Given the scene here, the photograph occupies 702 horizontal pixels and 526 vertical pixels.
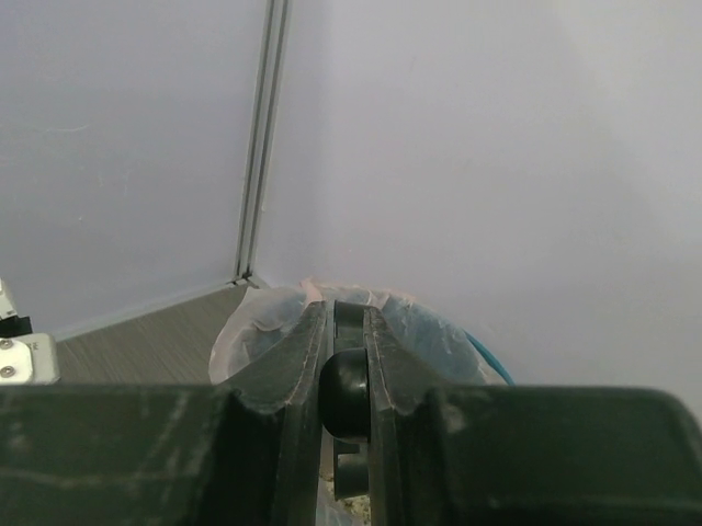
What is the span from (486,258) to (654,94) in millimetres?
243

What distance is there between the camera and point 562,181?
18.39 inches

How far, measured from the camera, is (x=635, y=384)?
46.9cm

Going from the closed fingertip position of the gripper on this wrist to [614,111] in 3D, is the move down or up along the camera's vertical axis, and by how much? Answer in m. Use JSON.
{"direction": "up", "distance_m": 0.167}

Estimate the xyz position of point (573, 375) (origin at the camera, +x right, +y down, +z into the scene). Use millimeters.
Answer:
(267, 137, 515)

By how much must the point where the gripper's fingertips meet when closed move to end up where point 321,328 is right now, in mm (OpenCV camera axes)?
(-6, 0, -32)

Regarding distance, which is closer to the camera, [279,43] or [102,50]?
[102,50]

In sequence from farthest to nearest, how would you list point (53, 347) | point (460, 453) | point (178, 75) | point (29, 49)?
1. point (178, 75)
2. point (29, 49)
3. point (53, 347)
4. point (460, 453)

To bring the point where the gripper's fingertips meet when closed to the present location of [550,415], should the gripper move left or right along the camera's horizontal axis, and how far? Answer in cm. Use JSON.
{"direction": "right", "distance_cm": 1.8}

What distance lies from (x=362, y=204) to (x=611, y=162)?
34.4 cm

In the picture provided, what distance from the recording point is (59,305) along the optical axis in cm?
67.7

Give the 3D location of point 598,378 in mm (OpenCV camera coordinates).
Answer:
(286, 135, 495)

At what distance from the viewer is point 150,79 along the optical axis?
599 mm

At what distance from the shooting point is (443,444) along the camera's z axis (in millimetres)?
33

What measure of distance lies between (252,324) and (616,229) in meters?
0.379

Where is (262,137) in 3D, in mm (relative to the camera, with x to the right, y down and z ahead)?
(-161, -224, 770)

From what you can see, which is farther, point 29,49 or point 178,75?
point 178,75

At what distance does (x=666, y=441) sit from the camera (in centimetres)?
3.1

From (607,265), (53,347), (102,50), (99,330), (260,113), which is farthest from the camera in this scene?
(260,113)

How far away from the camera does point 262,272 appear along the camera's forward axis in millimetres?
905

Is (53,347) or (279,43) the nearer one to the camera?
(53,347)

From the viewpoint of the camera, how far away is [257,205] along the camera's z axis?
845mm

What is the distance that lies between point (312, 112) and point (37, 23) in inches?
14.13

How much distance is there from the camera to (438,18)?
50.9cm

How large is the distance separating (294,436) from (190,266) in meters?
0.826

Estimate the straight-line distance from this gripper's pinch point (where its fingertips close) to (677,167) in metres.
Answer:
0.409

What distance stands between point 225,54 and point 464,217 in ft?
1.451
